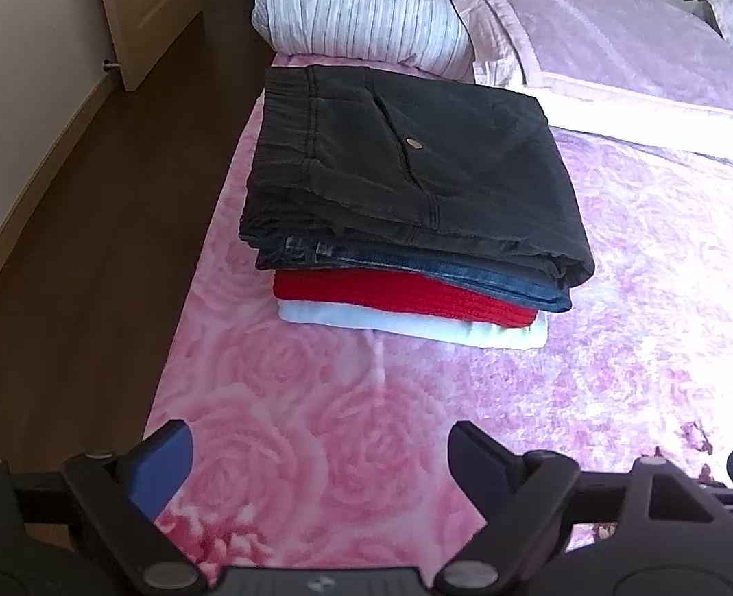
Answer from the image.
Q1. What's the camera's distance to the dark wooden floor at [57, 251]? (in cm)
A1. 118.4 cm

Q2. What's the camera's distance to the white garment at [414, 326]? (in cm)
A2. 50.4 cm

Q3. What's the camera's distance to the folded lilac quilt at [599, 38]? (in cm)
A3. 70.8 cm

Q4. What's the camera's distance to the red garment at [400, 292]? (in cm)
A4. 46.9 cm

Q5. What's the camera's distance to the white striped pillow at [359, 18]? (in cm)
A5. 72.6 cm

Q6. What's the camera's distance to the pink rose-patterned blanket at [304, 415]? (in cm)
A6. 45.2 cm

